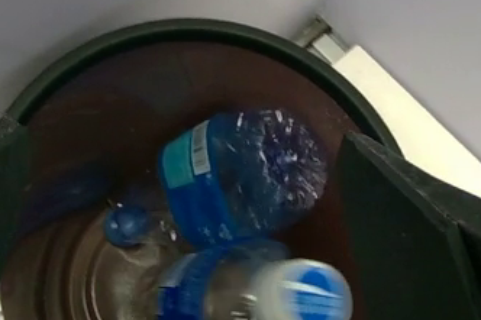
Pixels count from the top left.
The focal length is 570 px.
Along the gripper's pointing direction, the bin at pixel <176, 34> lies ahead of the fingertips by 10 centimetres.
